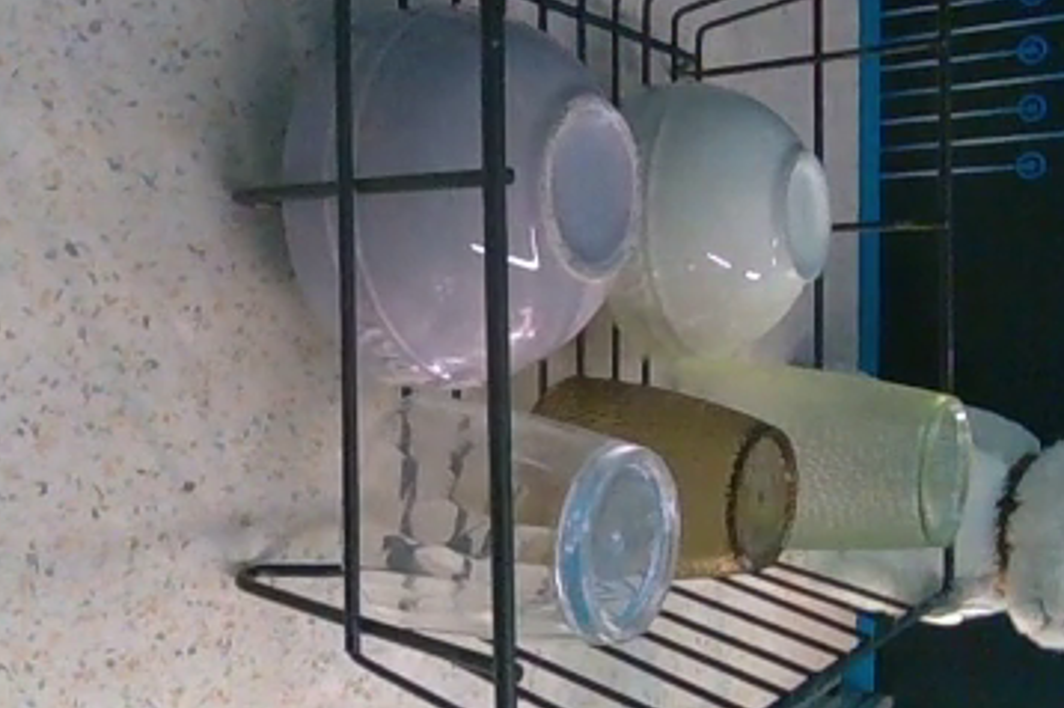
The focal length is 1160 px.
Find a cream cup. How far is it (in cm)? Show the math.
Location: (723, 215)
Endpoints: (715, 358), (731, 91)
Span in pixels = sqrt((731 - 715)^2 + (358 - 91)^2) = 267 px
Actual span: about 10.3 cm
Depth = focal length * actual span / span in pixels = 1160 * 10.3 / 267 = 44.7 cm
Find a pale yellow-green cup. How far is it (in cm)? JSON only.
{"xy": [857, 462], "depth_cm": 43.7}
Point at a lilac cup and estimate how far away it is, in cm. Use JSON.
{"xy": [429, 206], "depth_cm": 29.3}
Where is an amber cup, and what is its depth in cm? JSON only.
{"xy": [720, 483], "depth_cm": 37.7}
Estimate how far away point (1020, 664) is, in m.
0.764
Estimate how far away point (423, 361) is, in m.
0.317
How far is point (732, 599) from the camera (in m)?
0.606
